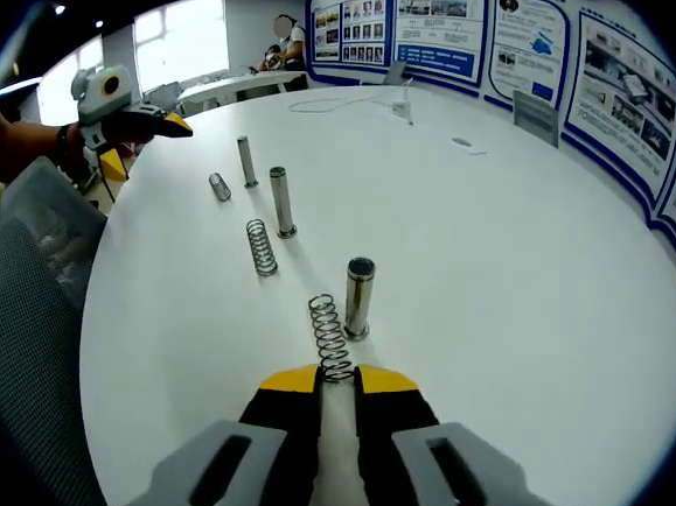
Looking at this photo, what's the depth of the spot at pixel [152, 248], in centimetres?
Approximately 19.0 centimeters.

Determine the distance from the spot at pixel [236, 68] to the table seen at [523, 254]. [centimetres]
Approximately 476.2 centimeters.

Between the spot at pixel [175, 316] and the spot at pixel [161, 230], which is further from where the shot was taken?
The spot at pixel [161, 230].

